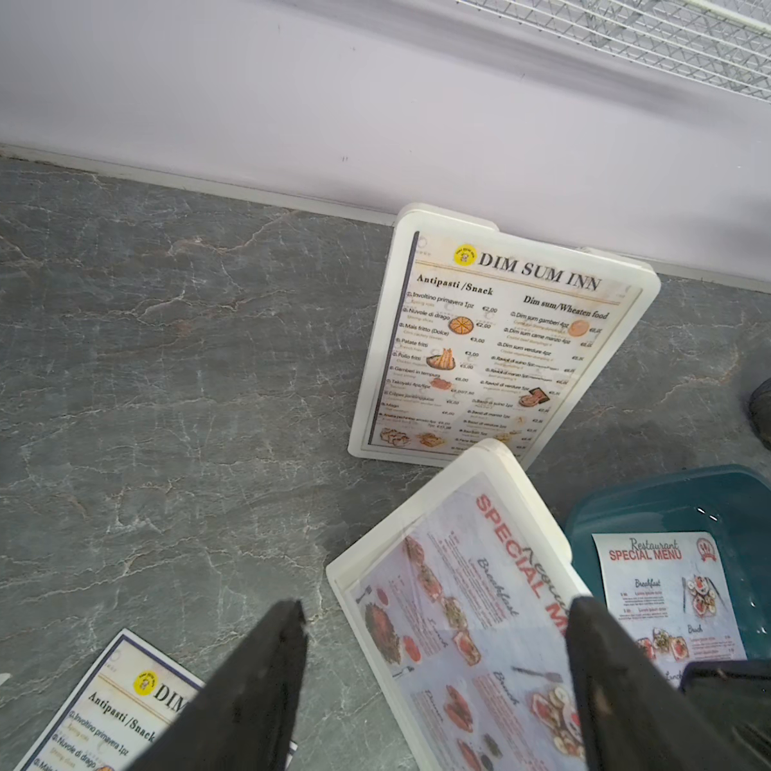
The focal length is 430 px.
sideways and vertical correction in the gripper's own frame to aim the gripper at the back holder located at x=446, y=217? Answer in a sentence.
To center the back holder located at x=446, y=217 on the tool axis, the gripper moves 1.1 cm to the right and 5.6 cm up.
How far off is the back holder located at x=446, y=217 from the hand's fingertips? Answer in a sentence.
Measured from the fingertips, the back holder is 19.1 cm away.
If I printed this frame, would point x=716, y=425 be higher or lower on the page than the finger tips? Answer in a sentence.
Point x=716, y=425 is higher in the frame.
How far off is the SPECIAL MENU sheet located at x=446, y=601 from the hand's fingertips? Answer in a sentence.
Measured from the fingertips, the SPECIAL MENU sheet is 16.1 cm away.
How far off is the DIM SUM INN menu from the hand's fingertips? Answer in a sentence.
Measured from the fingertips, the DIM SUM INN menu is 22.2 cm away.
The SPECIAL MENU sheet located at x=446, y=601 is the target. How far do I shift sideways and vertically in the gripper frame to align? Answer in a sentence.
To line the gripper up with the SPECIAL MENU sheet located at x=446, y=601 in its own frame, it should move 1.1 cm to the right and 12.4 cm down.
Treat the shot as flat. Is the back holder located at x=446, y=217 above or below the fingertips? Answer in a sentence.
In the shot, the back holder located at x=446, y=217 is above the fingertips.
